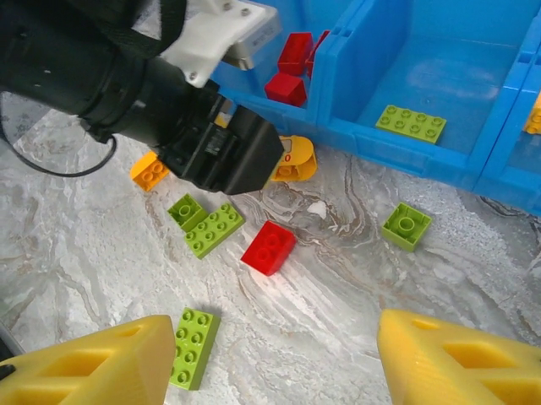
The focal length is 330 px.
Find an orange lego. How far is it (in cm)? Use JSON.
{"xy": [297, 166], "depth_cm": 35.0}
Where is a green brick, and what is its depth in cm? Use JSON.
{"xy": [198, 326], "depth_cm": 29.7}
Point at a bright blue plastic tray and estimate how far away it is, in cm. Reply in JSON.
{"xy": [459, 61], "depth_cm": 39.3}
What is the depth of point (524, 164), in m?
0.310
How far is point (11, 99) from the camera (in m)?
0.575
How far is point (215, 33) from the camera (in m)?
0.213
